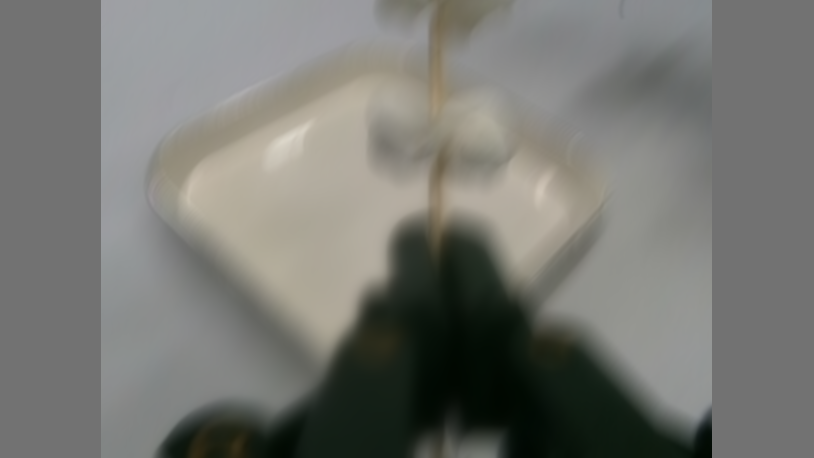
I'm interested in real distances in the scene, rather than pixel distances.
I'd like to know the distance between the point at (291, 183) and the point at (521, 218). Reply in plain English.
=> A straight line from the point at (291, 183) to the point at (521, 218) would be 0.101 m long.
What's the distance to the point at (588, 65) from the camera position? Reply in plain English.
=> The depth of the point at (588, 65) is 0.318 m.
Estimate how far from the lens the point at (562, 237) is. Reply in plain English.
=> In camera coordinates, the point at (562, 237) has a depth of 0.216 m.
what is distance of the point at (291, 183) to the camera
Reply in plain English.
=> The camera is separated from the point at (291, 183) by 0.218 m.
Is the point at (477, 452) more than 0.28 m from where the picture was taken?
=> no
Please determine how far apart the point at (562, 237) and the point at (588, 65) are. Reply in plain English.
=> The point at (562, 237) and the point at (588, 65) are 0.154 m apart.
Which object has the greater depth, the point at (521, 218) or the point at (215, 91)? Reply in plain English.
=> Of the point at (521, 218) and the point at (215, 91), the more remote from the camera is the point at (215, 91).
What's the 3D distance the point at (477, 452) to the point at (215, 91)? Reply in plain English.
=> Between the point at (477, 452) and the point at (215, 91), the distance is 0.214 m.
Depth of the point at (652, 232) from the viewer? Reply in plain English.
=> The image puts the point at (652, 232) at a depth of 0.227 m.
